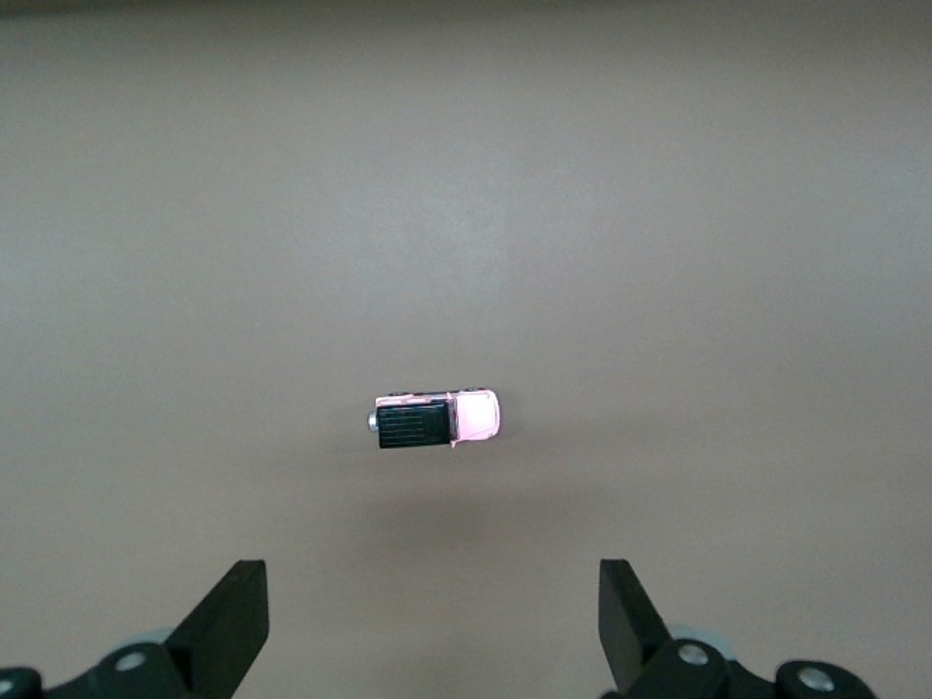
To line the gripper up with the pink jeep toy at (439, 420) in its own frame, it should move 2 cm to the left and 4 cm down.
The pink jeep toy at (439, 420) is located 40 cm from the end effector's fingertips.
